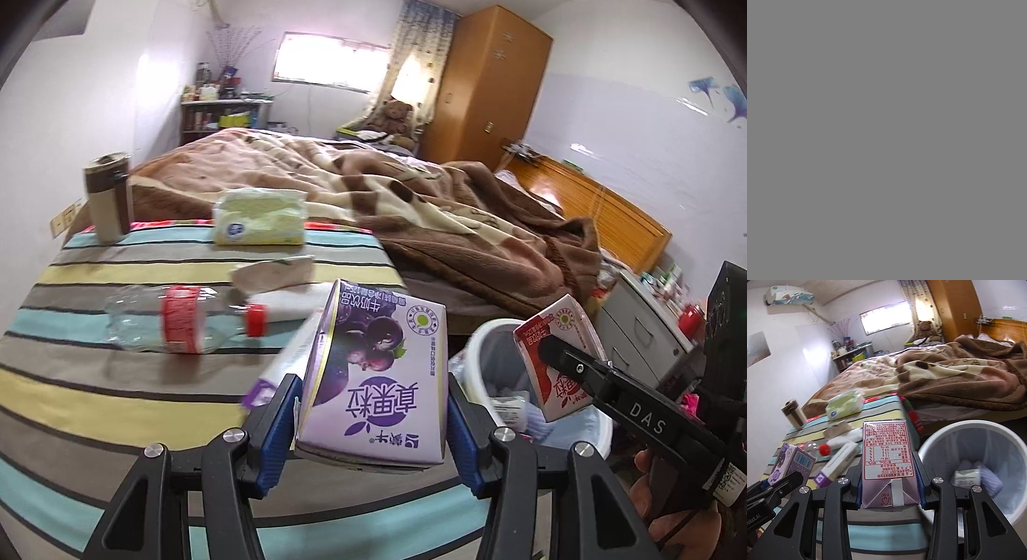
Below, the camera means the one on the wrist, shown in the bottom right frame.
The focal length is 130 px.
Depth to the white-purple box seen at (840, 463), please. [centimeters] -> 26 cm
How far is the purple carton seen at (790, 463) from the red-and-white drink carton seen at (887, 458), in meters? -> 0.12 m
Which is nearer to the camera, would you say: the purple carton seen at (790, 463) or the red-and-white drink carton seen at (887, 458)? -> The red-and-white drink carton
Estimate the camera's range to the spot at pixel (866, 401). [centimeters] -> 51 cm
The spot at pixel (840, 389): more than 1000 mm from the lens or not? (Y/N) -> N
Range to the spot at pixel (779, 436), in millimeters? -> 1078 mm
